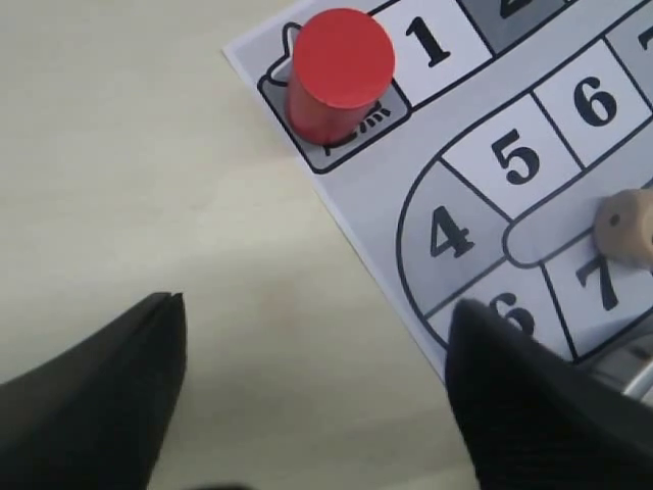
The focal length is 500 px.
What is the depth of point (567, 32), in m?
0.235
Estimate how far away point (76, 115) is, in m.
0.203
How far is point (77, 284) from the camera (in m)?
0.198
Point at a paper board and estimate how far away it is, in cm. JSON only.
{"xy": [531, 154], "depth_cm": 22.8}
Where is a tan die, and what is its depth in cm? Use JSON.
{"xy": [625, 225], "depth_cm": 20.7}
